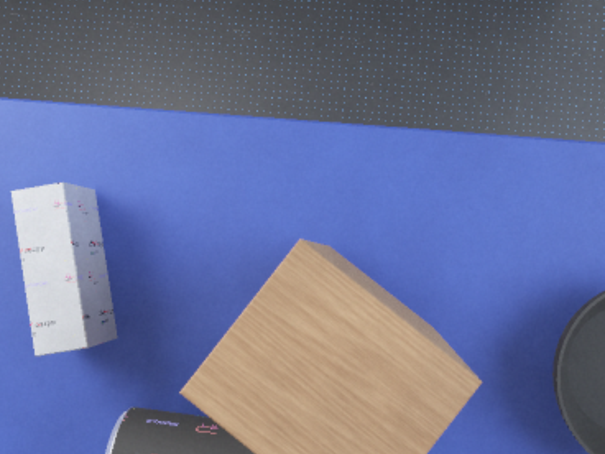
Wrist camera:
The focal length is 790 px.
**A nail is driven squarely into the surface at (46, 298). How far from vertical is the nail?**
0 deg.

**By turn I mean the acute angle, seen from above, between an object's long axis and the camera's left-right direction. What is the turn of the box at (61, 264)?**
81 deg.

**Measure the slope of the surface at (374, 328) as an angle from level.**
0 deg.

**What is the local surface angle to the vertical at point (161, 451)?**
60 deg.

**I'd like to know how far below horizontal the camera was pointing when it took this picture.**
85 deg.

